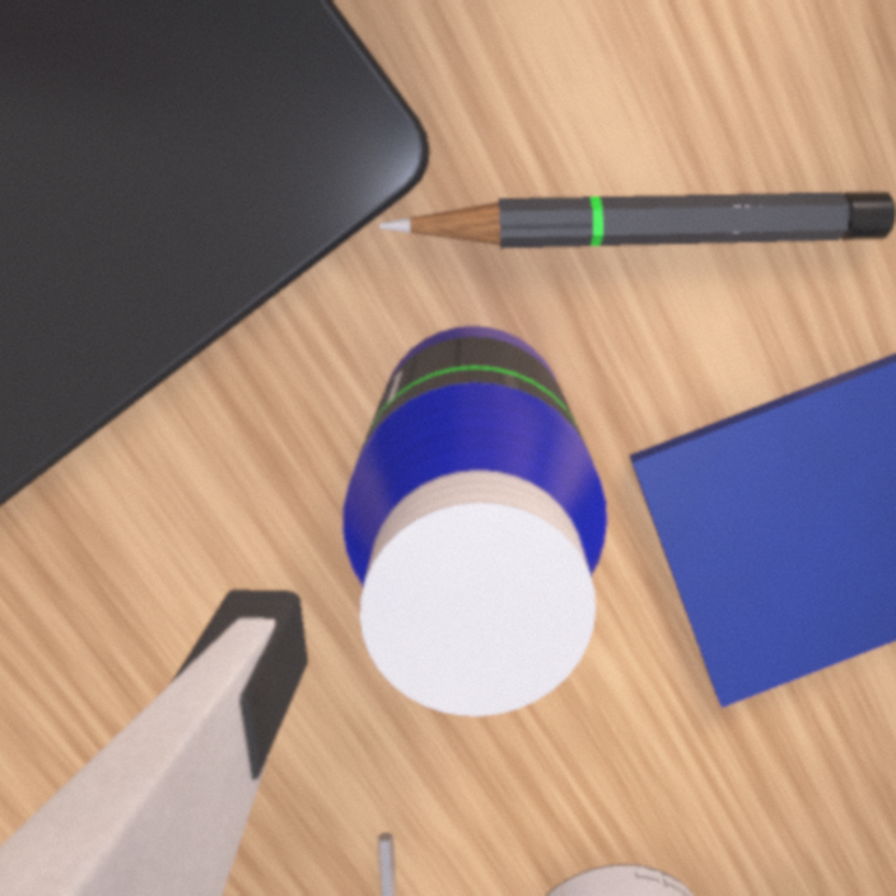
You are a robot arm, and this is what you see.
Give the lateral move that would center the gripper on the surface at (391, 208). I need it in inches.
Roughly 1.8 inches left for the surface at (391, 208).
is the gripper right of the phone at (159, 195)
Yes
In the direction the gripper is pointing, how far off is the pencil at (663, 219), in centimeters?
Close to 10.6 centimeters.
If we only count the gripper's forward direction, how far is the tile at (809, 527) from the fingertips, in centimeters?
10.3 centimeters from the fingertips.
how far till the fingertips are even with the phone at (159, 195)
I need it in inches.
3.8 inches or so.
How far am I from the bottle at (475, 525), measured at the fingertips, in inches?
The bottle at (475, 525) is 0.9 inches away.
